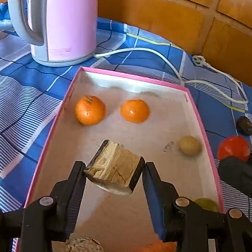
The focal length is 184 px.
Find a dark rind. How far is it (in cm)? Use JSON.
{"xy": [115, 166], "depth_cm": 10.5}
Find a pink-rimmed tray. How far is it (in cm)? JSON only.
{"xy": [133, 80], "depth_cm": 29.5}
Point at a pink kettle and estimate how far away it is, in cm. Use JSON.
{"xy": [58, 3], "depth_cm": 24.9}
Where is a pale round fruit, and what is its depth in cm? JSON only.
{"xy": [189, 145], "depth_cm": 21.8}
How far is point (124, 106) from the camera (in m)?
0.24
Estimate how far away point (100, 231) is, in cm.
14.7
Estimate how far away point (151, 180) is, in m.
0.10
